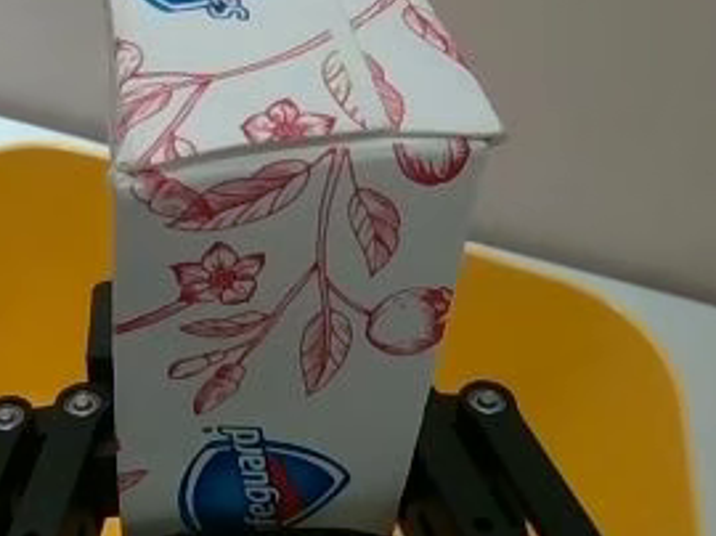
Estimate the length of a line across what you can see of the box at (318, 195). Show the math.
Real size ≈ 3.3 cm
Edge pixels: (118, 203), (476, 190)
Apparent size = √((476 − 118)² + (203 − 190)²) = 358 px
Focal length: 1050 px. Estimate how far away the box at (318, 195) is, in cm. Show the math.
Depth = focal length × real size / apparent size = 1050 × 3.3 / 358 = 9.7 cm
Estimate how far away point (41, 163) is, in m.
0.27
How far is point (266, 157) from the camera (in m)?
0.09
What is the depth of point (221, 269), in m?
0.10
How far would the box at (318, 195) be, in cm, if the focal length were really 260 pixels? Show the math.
Depth = focal length × real size / apparent size = 260 × 3.3 / 358 = 2.4 cm
